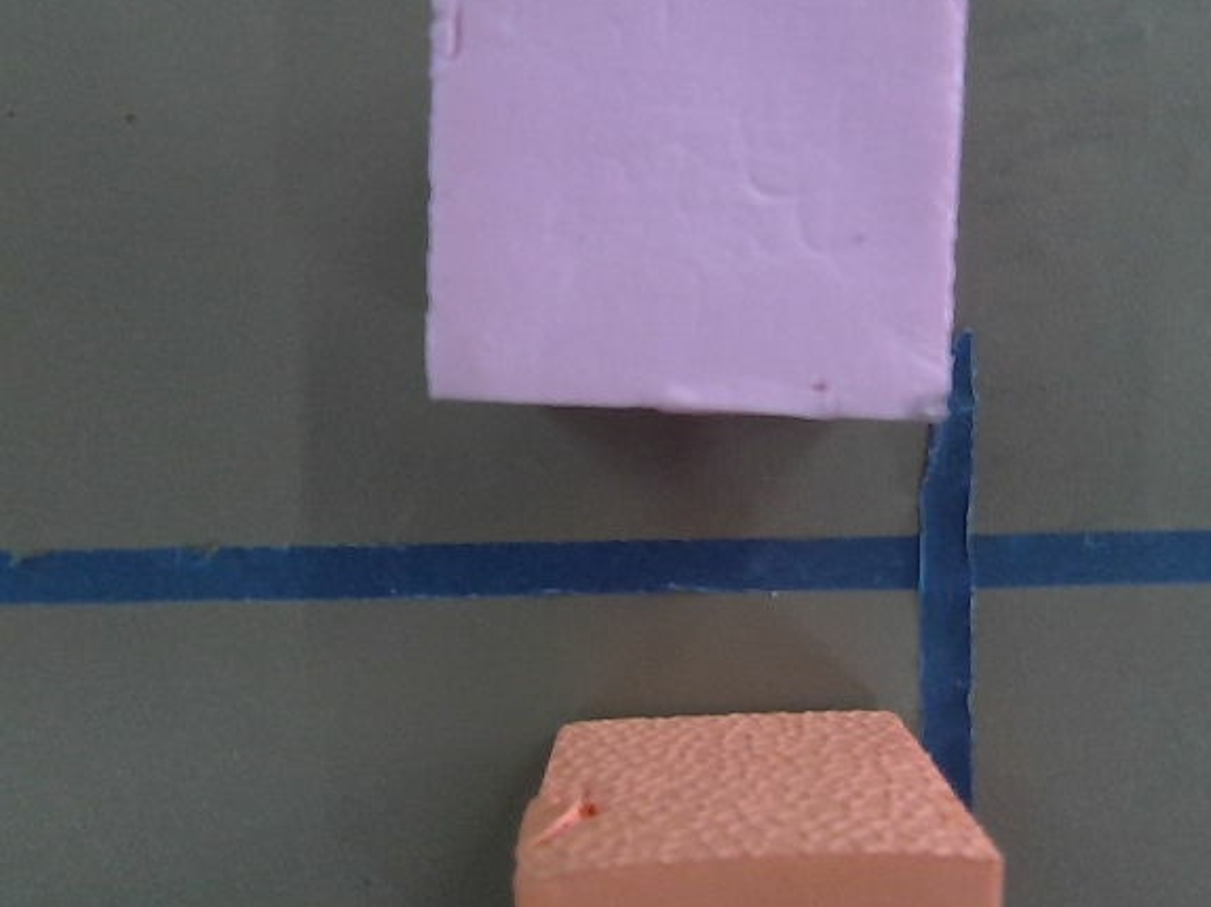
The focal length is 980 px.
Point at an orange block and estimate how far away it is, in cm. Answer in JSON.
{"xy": [766, 813], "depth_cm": 12.8}
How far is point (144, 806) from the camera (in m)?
0.176
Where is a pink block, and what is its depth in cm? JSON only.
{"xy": [697, 100], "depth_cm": 11.2}
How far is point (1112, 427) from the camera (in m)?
0.174
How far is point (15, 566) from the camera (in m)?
0.173
